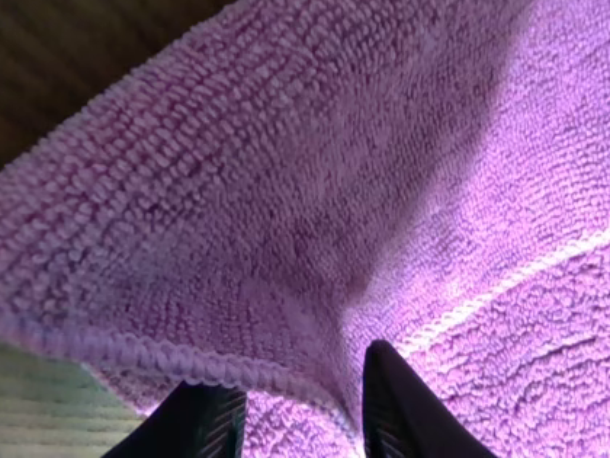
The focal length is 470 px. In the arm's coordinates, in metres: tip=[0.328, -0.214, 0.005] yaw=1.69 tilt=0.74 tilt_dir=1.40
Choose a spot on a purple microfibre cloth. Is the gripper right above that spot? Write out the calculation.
Purple microfibre cloth: at (404, 162)
Where the gripper would land: (295, 364)
Error right in the image ≈ 0.031 m
Error up in the image ≈ 0.034 m
Image right, in the arm's axes = (cos(yaw), sin(yaw)) = (cos(1.69), sin(1.69)) = (-0.119, 0.993)
Image up, in the arm's axes = (-sin(yaw), cos(yaw)) = (-0.993, -0.119)
Move = error right × image right + error up × image up = 0.031 × (-0.119, 0.993) + 0.034 × (-0.993, -0.119) = (-0.037, 0.027) m
Goal = tip + move = (0.328, -0.214) + (-0.037, 0.027) = (0.291, -0.187) m
Distance to move = √((-0.037)² + 0.027²) = 0.046 m
Lined up (within 0.02 m)? 0.046 ≥ 0.02, so no
